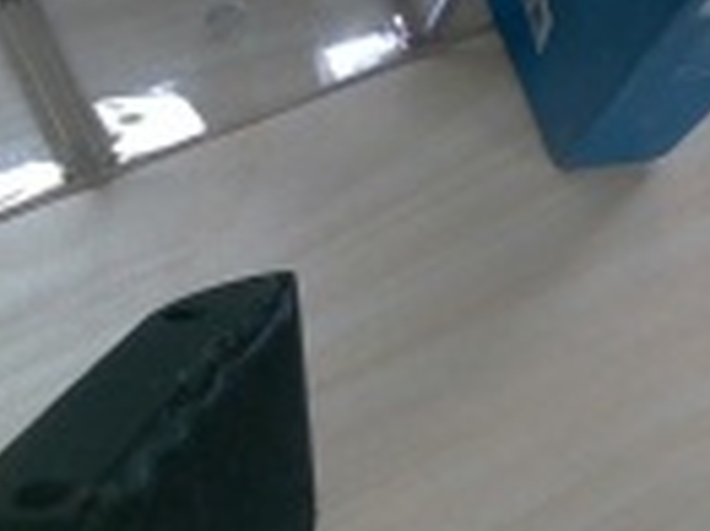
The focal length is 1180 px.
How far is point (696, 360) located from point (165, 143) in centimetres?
13.0

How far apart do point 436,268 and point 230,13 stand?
0.07 meters

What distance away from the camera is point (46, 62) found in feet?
0.87

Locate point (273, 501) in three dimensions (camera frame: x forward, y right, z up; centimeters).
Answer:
(9.0, -0.6, -1.8)

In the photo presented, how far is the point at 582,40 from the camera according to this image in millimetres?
234

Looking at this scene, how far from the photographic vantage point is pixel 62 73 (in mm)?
264

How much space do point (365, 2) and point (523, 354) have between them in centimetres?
8.8

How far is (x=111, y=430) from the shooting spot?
7.6 centimetres

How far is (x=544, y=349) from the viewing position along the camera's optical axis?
0.27 m

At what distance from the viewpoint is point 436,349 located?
26.5 centimetres

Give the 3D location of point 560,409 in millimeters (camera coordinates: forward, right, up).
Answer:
(267, 48, -33)

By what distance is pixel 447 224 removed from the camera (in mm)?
270

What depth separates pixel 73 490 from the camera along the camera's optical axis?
70 mm

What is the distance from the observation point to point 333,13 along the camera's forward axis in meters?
0.27

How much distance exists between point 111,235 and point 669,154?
0.13 m

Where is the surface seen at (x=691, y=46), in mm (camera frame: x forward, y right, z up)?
(210, 62, 41)

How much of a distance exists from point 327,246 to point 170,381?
18.5cm

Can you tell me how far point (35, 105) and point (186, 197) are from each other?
35 millimetres
